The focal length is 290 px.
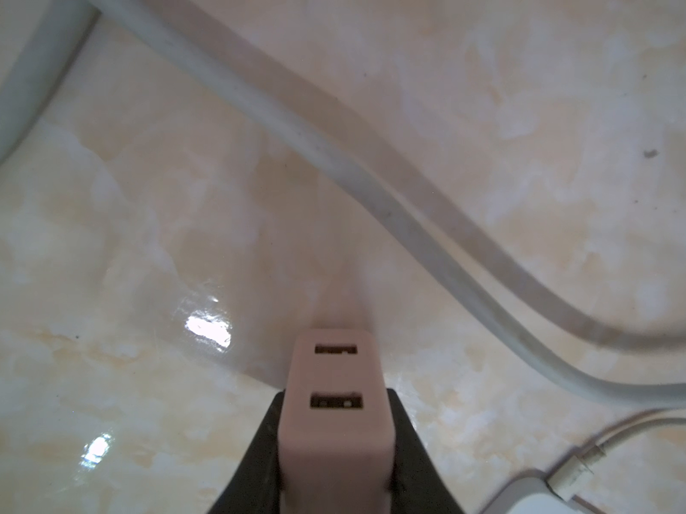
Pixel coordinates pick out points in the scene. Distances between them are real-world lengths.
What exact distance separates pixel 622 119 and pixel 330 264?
0.10 meters

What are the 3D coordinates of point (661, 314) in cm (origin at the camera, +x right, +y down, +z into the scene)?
(12.5, 2.1, 12.0)

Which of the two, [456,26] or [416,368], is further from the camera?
[416,368]

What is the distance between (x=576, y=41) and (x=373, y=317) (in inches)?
3.98

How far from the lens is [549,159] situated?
0.315 ft

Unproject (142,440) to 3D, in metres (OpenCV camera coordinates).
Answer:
(-0.072, 0.061, 0.101)

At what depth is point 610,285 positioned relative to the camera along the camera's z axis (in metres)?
0.11

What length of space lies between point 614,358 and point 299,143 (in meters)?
0.15

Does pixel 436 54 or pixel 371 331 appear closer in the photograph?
pixel 436 54

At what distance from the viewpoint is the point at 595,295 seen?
11.3cm

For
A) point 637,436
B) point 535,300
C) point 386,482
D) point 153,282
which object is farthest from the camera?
point 637,436

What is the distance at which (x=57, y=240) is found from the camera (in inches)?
3.14

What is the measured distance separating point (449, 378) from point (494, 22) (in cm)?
11.1

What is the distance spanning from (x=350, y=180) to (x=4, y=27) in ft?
0.31

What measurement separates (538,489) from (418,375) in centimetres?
7.9

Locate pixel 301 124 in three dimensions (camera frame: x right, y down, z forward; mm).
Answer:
(-12, -36, 82)

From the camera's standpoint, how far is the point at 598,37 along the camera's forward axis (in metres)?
0.09

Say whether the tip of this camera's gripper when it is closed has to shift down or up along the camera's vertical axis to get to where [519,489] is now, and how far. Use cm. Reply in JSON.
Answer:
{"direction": "down", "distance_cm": 4.7}

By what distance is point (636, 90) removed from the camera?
9.4 cm

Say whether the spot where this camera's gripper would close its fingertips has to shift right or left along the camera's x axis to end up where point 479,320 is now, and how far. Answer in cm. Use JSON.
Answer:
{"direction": "right", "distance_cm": 5.4}

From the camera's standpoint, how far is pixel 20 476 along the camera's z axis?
99mm

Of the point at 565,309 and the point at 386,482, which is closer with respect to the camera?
the point at 386,482

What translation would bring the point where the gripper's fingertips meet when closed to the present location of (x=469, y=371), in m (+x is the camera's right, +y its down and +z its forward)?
(0.052, -0.006, 0.017)

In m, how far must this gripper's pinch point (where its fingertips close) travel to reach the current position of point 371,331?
0.03

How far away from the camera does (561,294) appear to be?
111mm

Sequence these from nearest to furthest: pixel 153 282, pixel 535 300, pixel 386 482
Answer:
1. pixel 386 482
2. pixel 153 282
3. pixel 535 300

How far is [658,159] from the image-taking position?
102mm
